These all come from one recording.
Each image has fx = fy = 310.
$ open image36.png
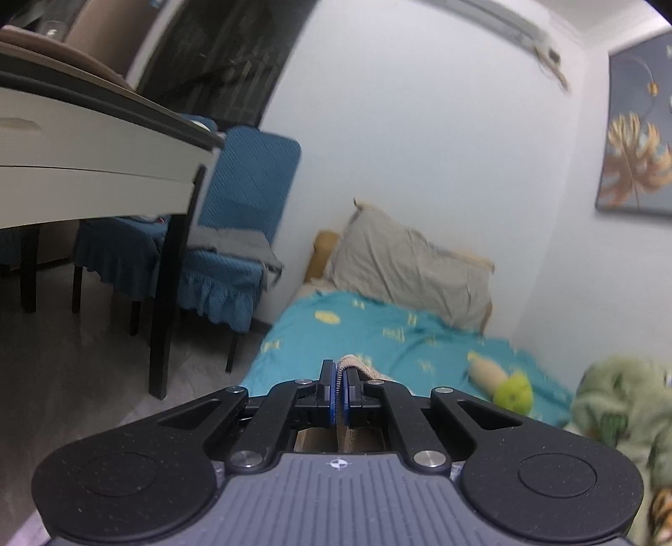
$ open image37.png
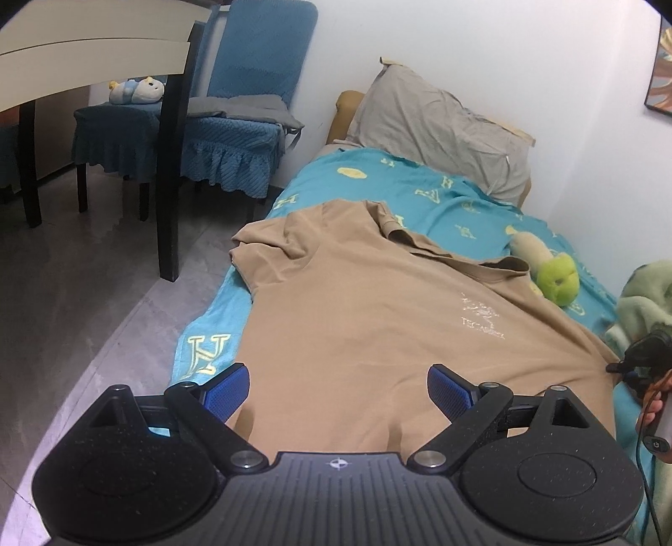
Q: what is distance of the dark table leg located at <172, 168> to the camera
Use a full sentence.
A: The dark table leg located at <172, 168> lies at roughly 68.8cm from the camera.
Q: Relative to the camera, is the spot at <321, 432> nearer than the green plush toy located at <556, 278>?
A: yes
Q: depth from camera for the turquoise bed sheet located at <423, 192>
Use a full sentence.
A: The turquoise bed sheet located at <423, 192> is at a depth of 73.2cm.
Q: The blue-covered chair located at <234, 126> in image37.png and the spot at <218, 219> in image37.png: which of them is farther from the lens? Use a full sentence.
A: From the camera's viewpoint, the farther of the blue-covered chair located at <234, 126> in image37.png and the spot at <218, 219> in image37.png is the spot at <218, 219> in image37.png.
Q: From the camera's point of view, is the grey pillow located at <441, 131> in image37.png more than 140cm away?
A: no
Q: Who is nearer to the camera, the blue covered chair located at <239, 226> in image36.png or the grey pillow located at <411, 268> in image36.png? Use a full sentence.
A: Of the two, the blue covered chair located at <239, 226> in image36.png and the grey pillow located at <411, 268> in image36.png, the one nearest the camera is the grey pillow.
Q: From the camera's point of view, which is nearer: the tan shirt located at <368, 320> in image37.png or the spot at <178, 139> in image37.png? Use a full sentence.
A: In the depth comparison of the tan shirt located at <368, 320> in image37.png and the spot at <178, 139> in image37.png, the closer one is the tan shirt located at <368, 320> in image37.png.
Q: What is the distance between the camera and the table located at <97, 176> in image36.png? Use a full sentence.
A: The depth of the table located at <97, 176> in image36.png is 35.0cm.
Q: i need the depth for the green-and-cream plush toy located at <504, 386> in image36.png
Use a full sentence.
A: The green-and-cream plush toy located at <504, 386> in image36.png has a depth from the camera of 65.2cm.
